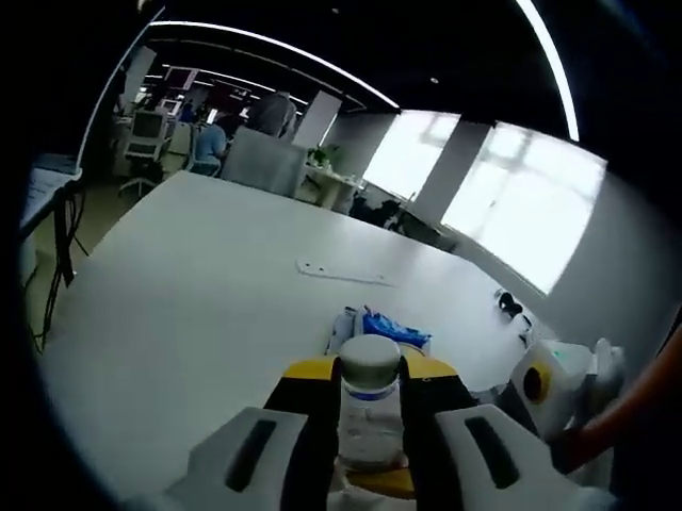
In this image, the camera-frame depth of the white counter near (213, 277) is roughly 31cm.
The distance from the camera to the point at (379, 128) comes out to 428cm.
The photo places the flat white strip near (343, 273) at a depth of 56cm.
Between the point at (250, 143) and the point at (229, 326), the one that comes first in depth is the point at (229, 326).
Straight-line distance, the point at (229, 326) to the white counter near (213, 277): 11cm.
